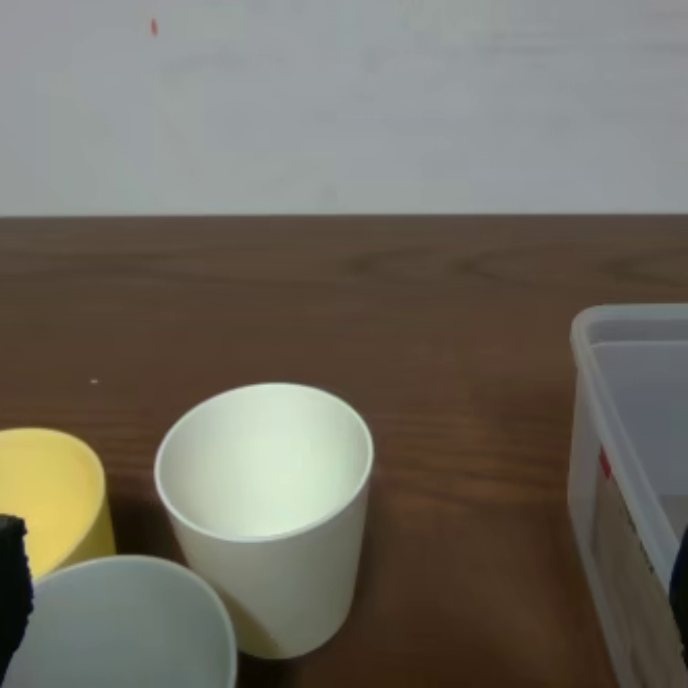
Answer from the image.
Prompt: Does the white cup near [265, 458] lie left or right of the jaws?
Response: Left

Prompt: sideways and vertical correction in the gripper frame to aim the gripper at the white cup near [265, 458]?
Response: 3.2 cm left, 10.6 cm down

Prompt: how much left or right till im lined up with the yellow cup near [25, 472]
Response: 12.1 cm left

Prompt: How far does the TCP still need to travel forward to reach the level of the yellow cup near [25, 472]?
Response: 13.4 cm

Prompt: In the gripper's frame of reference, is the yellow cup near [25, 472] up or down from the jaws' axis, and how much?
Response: 9.6 cm down

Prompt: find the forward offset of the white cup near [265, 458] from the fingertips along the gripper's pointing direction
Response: 15.6 cm

